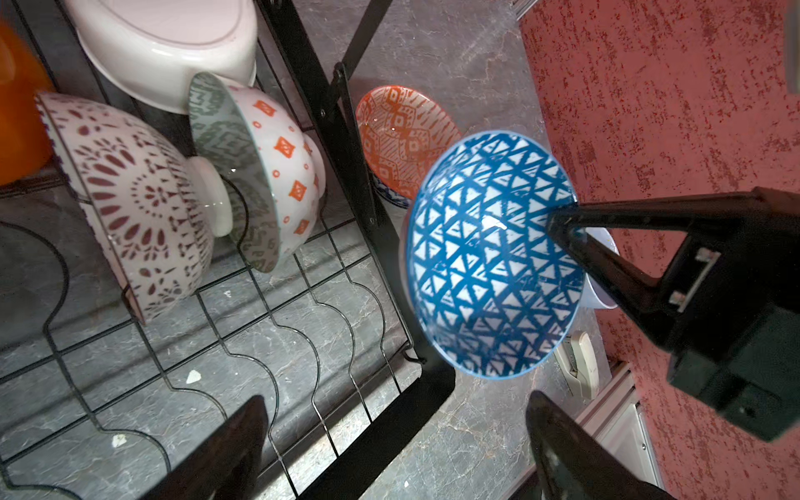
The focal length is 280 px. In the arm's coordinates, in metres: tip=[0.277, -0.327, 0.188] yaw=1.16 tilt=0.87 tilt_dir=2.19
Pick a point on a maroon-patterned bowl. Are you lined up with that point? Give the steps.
Maroon-patterned bowl: at (138, 195)
Where the gripper would land if lowered vertically: (286, 359)
Error right in the picture ≈ -0.088 m
Error up in the picture ≈ 0.076 m
Picture right, in the arm's axes = (cos(yaw), sin(yaw)) = (cos(1.16), sin(1.16)) = (0.399, 0.917)
Picture up, in the arm's axes = (-sin(yaw), cos(yaw)) = (-0.917, 0.399)
Move = error right · picture right + error up · picture up = -0.088 · (0.399, 0.917) + 0.076 · (-0.917, 0.399) = (-0.105, -0.050) m
Target = tip + move = (0.277, -0.327) + (-0.105, -0.050) = (0.172, -0.377) m
Distance to move = √((-0.105)² + (-0.050)²) = 0.116 m
Lined up (within 0.02 m)? 0.116 ≥ 0.02, so no
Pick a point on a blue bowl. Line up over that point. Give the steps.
Blue bowl: at (489, 260)
Where the gripper would land if lowered vertically: (286, 359)
Error right in the picture ≈ 0.097 m
Error up in the picture ≈ 0.064 m
Picture right, in the arm's axes = (cos(yaw), sin(yaw)) = (cos(1.16), sin(1.16)) = (0.399, 0.917)
Picture up, in the arm's axes = (-sin(yaw), cos(yaw)) = (-0.917, 0.399)
Move = error right · picture right + error up · picture up = 0.097 · (0.399, 0.917) + 0.064 · (-0.917, 0.399) = (-0.020, 0.114) m
Target = tip + move = (0.277, -0.327) + (-0.020, 0.114) = (0.257, -0.213) m
Distance to move = √((-0.020)² + 0.114²) = 0.116 m
Lined up already (within 0.02 m)? 0.116 ≥ 0.02, so no
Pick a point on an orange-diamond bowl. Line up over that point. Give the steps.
Orange-diamond bowl: at (282, 163)
Where the gripper would land if lowered vertically: (286, 359)
Error right in the picture ≈ -0.034 m
Error up in the picture ≈ 0.103 m
Picture right, in the arm's axes = (cos(yaw), sin(yaw)) = (cos(1.16), sin(1.16)) = (0.399, 0.917)
Picture up, in the arm's axes = (-sin(yaw), cos(yaw)) = (-0.917, 0.399)
Move = error right · picture right + error up · picture up = -0.034 · (0.399, 0.917) + 0.103 · (-0.917, 0.399) = (-0.108, 0.010) m
Target = tip + move = (0.277, -0.327) + (-0.108, 0.010) = (0.169, -0.317) m
Distance to move = √((-0.108)² + 0.010²) = 0.108 m
Lined up already (within 0.02 m)? 0.108 ≥ 0.02, so no
